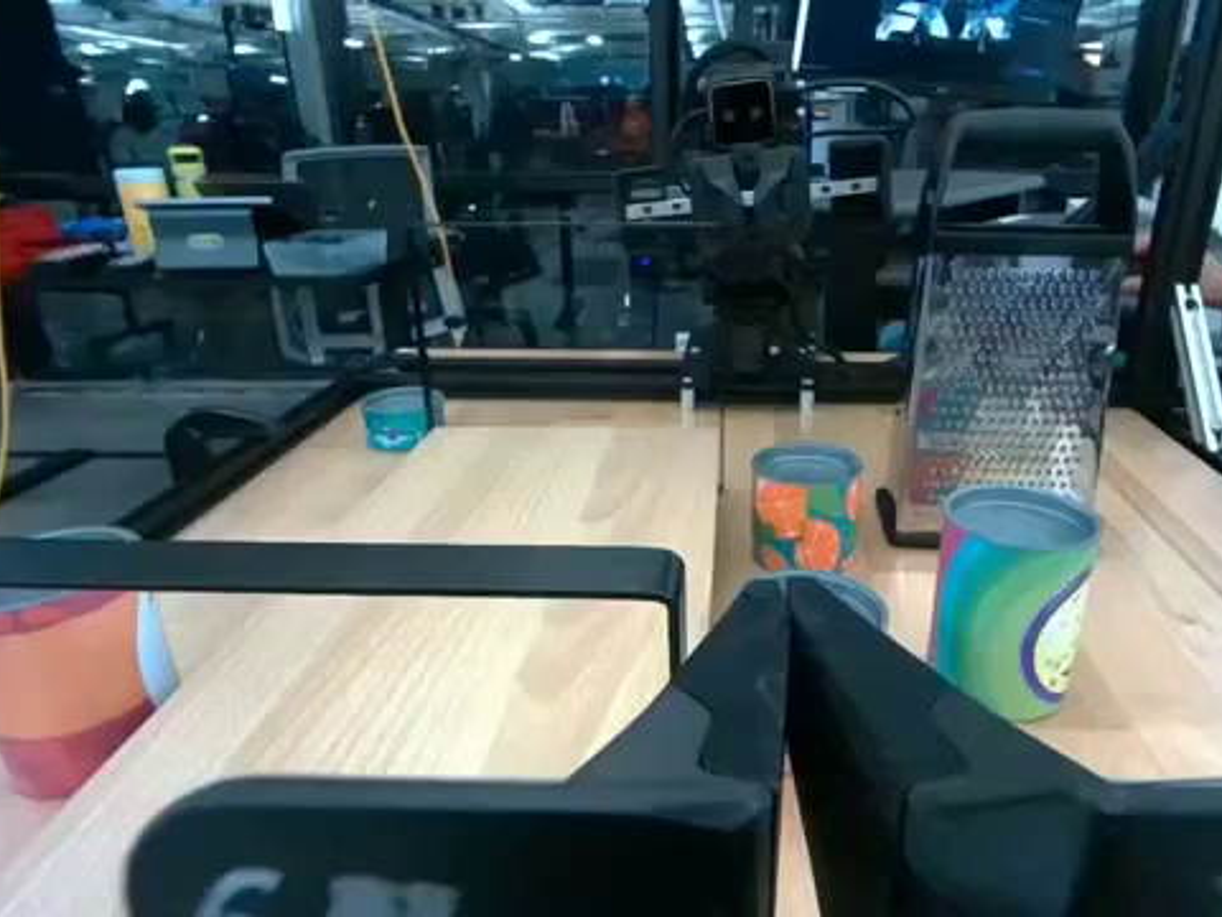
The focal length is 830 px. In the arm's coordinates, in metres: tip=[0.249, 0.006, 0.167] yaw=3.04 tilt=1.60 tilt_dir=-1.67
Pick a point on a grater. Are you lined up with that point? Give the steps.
Grater: pixel (1011, 317)
Going straight down, the gripper lands: below the image
Offset right in the image ≈ 0.162 m
Offset up in the image ≈ 0.360 m
Image right, in the arm's axes = (cos(yaw), sin(yaw)) = (cos(3.04), sin(3.04)) = (-0.995, 0.101)
Image up, in the arm's axes = (-sin(yaw), cos(yaw)) = (-0.101, -0.995)
Move = offset right × image right + offset up × image up = 0.162 × (-0.995, 0.101) + 0.360 × (-0.101, -0.995) = (-0.198, -0.342) m
New position = tip + move = (0.249, 0.006) + (-0.198, -0.342) = (0.051, -0.336) m
Distance to move = √((-0.198)² + (-0.342)²) = 0.395 m
Lined up (within 0.02 m)? 0.395 ≥ 0.02, so no
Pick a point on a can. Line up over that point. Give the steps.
Can: pixel (1017, 533)
Going straight down, the gripper lands: below the image
Offset right in the image ≈ 0.126 m
Offset up in the image ≈ 0.225 m
Image right, in the arm's axes = (cos(yaw), sin(yaw)) = (cos(3.04), sin(3.04)) = (-0.995, 0.101)
Image up, in the arm's axes = (-sin(yaw), cos(yaw)) = (-0.101, -0.995)
Move = offset right × image right + offset up × image up = 0.126 × (-0.995, 0.101) + 0.225 × (-0.101, -0.995) = (-0.148, -0.211) m
New position = tip + move = (0.249, 0.006) + (-0.148, -0.211) = (0.101, -0.205) m
Distance to move = √((-0.148)² + (-0.211)²) = 0.258 m
Lined up already (within 0.02 m)? 0.258 ≥ 0.02, so no
